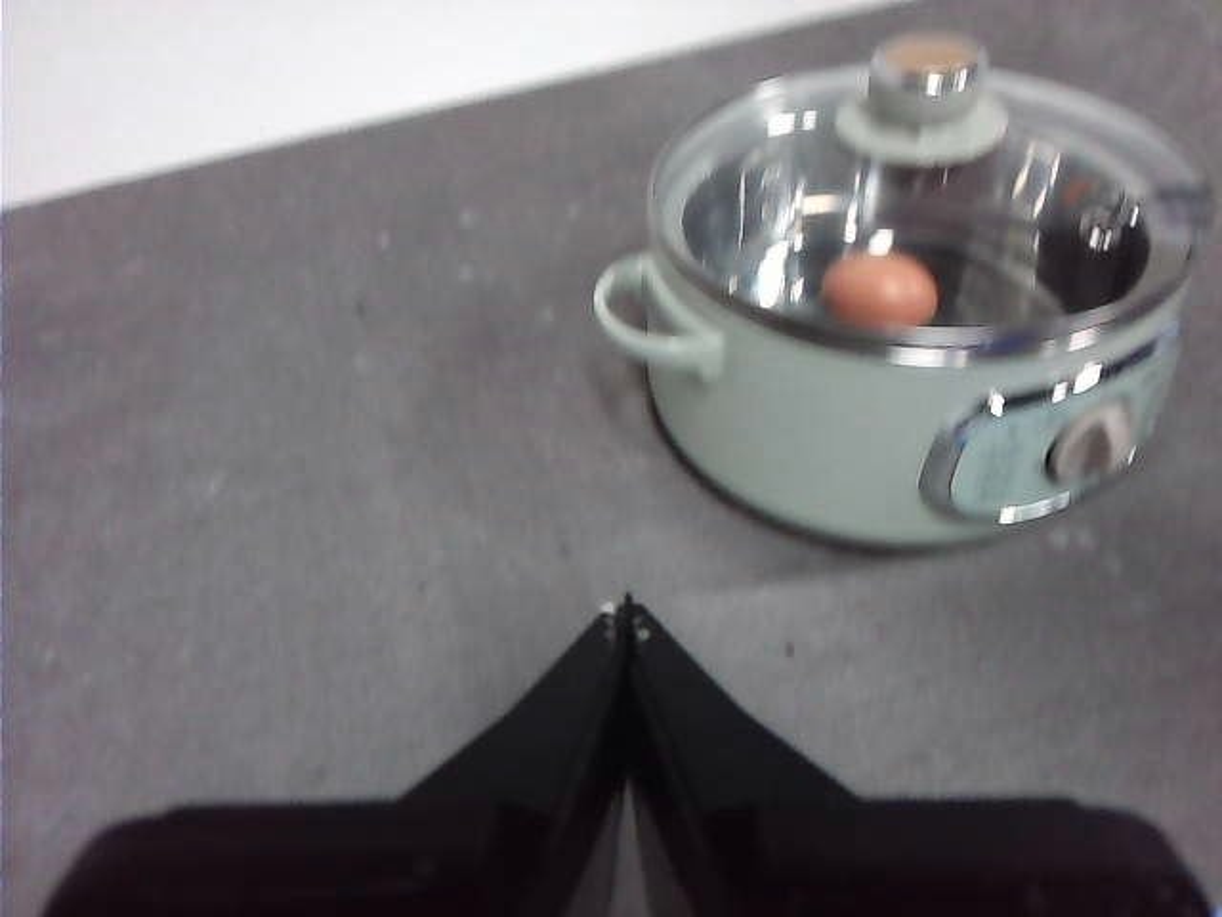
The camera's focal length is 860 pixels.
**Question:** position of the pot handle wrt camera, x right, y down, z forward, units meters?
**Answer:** (0.028, -0.046, 0.355)

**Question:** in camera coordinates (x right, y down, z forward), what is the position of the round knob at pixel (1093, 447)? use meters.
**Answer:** (0.179, -0.005, 0.333)

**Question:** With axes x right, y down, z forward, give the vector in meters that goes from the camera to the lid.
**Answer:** (0.206, -0.118, 0.419)

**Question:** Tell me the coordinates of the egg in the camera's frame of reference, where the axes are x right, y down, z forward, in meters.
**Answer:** (0.121, -0.083, 0.429)

